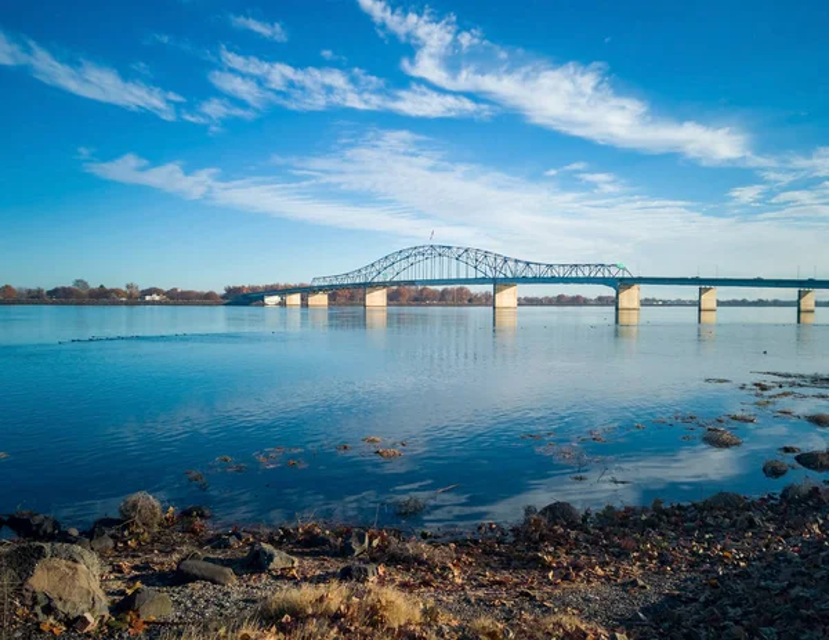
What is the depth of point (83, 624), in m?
5.926
